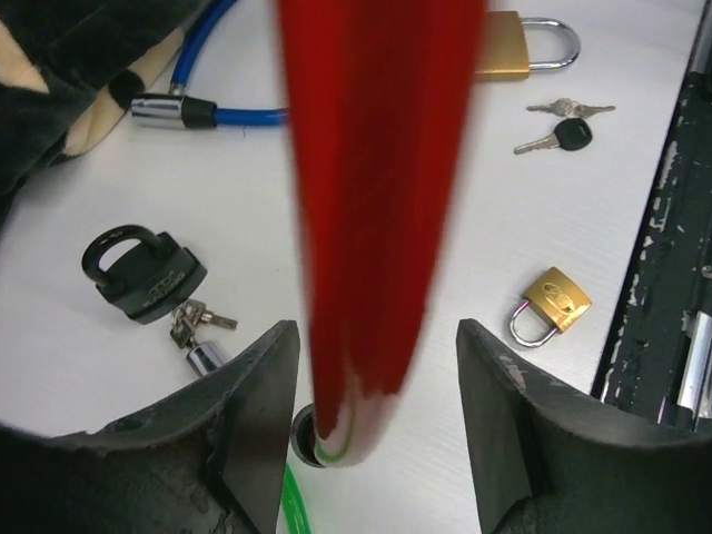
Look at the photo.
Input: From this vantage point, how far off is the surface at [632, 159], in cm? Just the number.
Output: 36.4
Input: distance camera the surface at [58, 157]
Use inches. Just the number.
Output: 14.4
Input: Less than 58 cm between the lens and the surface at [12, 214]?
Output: Yes.
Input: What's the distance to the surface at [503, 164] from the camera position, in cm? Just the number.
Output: 36.6
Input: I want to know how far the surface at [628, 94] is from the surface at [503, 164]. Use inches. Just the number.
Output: 5.2
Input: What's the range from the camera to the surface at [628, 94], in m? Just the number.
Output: 0.385
